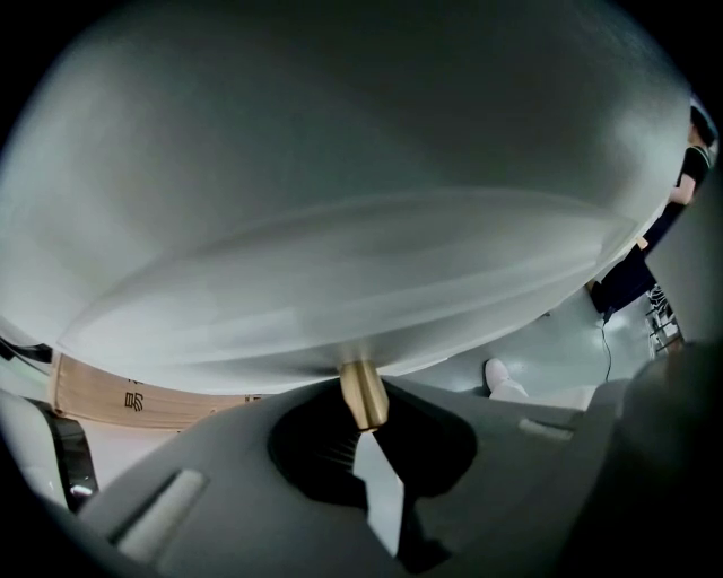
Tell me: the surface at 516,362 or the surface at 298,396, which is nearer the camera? surface at 298,396
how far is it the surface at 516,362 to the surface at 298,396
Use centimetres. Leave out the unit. 94.8
